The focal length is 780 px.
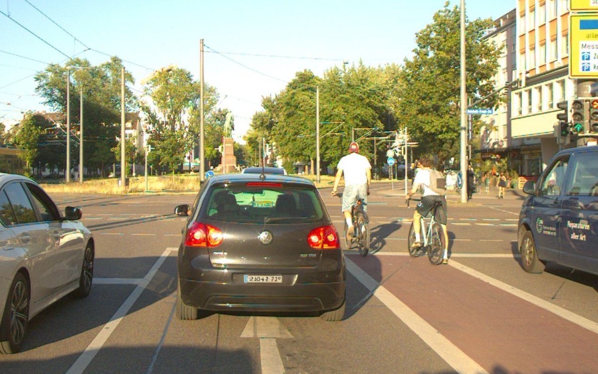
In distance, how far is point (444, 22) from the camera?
59.5 m

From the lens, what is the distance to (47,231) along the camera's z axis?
723cm

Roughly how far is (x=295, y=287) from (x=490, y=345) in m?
1.81

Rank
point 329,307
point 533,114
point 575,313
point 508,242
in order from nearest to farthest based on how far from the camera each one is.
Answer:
point 329,307, point 575,313, point 508,242, point 533,114

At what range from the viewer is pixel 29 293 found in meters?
6.68

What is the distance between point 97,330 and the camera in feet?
24.2

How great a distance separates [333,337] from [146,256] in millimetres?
6533

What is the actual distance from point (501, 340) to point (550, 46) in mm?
52874

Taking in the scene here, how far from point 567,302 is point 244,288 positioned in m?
4.46

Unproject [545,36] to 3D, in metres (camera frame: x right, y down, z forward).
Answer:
(17.79, -10.38, 57.05)

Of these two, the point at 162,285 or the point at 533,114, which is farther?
the point at 533,114

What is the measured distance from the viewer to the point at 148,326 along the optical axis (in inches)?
289

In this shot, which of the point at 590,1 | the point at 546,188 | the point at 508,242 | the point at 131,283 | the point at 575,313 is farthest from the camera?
the point at 590,1

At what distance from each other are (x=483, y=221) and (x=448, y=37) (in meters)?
40.4

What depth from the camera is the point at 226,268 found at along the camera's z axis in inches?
286

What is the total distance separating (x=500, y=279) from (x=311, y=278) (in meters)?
5.24

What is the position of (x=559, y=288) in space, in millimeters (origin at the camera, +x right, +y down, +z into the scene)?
(3557, 1313, 10951)

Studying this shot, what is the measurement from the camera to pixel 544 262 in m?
12.4

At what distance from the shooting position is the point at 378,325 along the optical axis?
794cm

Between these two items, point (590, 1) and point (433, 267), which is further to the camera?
point (590, 1)

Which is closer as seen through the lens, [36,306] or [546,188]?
[36,306]

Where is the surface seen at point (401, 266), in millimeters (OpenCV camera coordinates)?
(1636, 1214, 12667)

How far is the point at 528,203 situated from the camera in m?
12.9
